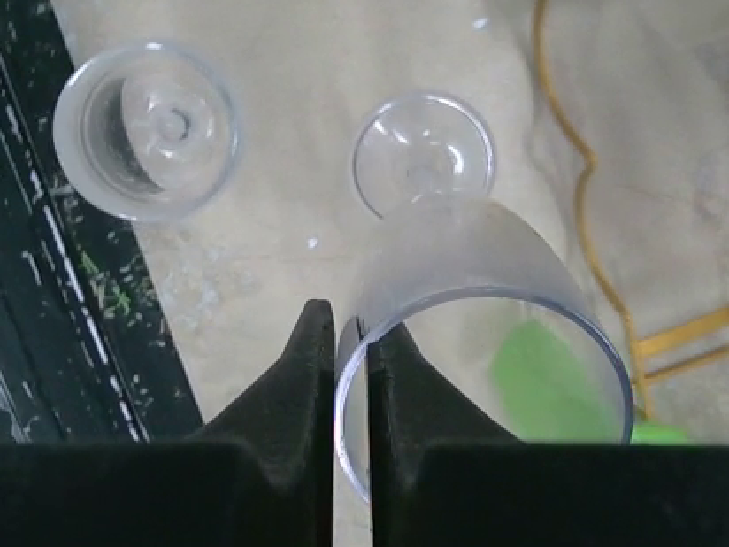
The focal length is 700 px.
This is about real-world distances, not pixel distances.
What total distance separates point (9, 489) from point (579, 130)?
439 mm

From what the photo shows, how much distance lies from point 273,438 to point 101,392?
1.235ft

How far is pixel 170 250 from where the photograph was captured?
0.409 m

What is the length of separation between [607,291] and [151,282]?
0.955 feet

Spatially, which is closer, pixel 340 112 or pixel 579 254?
pixel 340 112

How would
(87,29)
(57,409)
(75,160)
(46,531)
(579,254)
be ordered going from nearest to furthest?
(46,531)
(75,160)
(87,29)
(57,409)
(579,254)

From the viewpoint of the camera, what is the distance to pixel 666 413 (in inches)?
19.38

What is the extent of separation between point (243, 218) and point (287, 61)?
0.313ft

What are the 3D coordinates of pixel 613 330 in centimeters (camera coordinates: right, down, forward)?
(16.7, 3.8, 47.0)

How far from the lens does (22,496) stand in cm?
3.4

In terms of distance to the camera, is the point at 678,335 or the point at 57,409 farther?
the point at 678,335

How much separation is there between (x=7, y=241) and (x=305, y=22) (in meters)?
0.210

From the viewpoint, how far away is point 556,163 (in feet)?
1.430

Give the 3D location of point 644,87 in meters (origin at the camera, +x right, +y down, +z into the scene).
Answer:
(0.177, -0.118, 0.434)

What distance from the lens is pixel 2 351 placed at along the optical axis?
40.1cm

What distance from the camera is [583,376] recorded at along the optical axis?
13.7cm

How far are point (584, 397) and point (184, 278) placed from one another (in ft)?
1.035

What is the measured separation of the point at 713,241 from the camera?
1.532ft

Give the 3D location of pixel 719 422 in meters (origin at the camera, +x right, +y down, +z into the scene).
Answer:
(0.254, 0.106, 0.501)

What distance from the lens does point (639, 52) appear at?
428mm

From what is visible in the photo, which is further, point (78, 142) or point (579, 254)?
point (579, 254)

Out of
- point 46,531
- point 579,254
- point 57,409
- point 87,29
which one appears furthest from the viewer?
point 579,254

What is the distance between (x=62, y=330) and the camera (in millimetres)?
407
